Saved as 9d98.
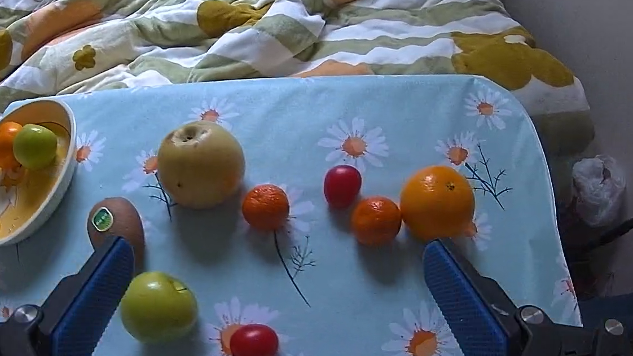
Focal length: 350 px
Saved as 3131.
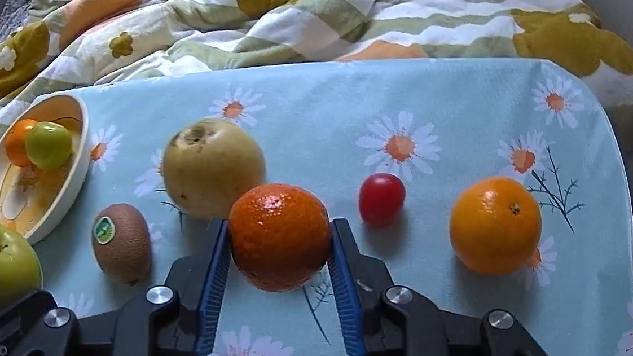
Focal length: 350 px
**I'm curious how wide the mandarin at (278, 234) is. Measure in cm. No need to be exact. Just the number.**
3

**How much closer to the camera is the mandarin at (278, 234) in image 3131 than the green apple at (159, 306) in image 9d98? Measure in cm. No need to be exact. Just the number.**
9

